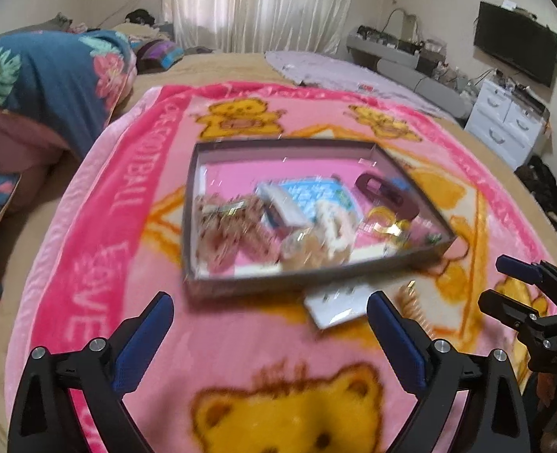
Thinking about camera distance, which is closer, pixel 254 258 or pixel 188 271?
pixel 188 271

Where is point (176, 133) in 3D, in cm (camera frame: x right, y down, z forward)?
(-19.2, -17.7, 40.7)

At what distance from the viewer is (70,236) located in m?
0.23

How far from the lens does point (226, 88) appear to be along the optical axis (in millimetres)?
563

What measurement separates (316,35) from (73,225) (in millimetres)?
2962

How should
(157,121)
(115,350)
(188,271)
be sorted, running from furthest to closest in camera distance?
1. (157,121)
2. (188,271)
3. (115,350)

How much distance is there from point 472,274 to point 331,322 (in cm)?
23.5

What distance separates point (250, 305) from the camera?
0.663 ft

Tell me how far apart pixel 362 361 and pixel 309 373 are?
47 mm

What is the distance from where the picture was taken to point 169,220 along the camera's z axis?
26.3 cm

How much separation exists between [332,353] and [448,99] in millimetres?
2024

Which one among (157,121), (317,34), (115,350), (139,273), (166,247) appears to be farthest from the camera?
(317,34)

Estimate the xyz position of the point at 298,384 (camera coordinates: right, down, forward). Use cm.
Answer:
(1.6, 12.0, 15.6)

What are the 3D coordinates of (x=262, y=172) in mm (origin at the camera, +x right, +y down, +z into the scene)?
(-23, -77, 340)

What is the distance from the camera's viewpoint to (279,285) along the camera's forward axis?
7.82 inches

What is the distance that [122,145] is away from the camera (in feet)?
1.19

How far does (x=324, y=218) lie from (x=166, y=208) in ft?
0.62

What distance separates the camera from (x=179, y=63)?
101.2 centimetres

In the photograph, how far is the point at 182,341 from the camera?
170 millimetres

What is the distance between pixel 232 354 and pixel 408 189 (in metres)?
0.31

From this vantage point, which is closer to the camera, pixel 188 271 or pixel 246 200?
pixel 188 271

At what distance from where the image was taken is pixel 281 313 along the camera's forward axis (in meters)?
0.20

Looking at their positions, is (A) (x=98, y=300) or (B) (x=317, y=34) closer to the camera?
(A) (x=98, y=300)
